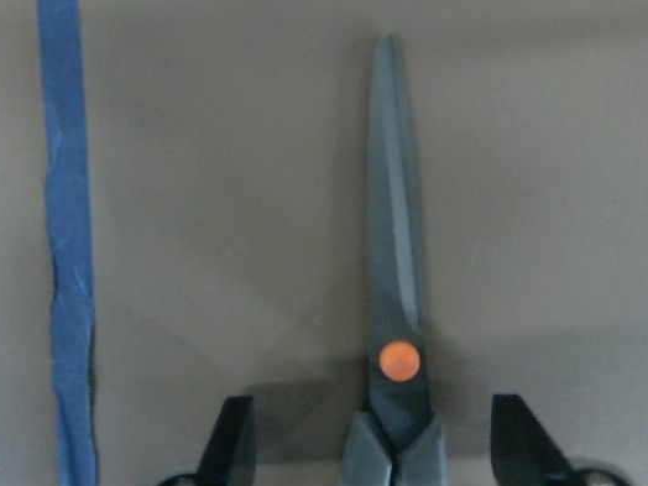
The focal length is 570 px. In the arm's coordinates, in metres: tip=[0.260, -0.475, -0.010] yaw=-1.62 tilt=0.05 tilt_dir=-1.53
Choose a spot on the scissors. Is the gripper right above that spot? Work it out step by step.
Scissors: at (395, 458)
Spot straight below the gripper: (370, 423)
Offset right in the picture ≈ 0.005 m
Offset up in the picture ≈ -0.004 m
Picture right, in the arm's axes = (cos(yaw), sin(yaw)) = (cos(-1.62), sin(-1.62)) = (-0.049, -0.999)
Picture up, in the arm's axes = (-sin(yaw), cos(yaw)) = (0.999, -0.049)
Move = offset right × picture right + offset up × picture up = 0.005 × (-0.049, -0.999) + (-0.004) × (0.999, -0.049) = (-0.004, -0.005) m
Target = tip + move = (0.260, -0.475) + (-0.004, -0.005) = (0.256, -0.480) m
Distance to move = √((-0.004)² + (-0.005)²) = 0.006 m
Lined up (within 0.02 m)? 0.006 < 0.02, so yes
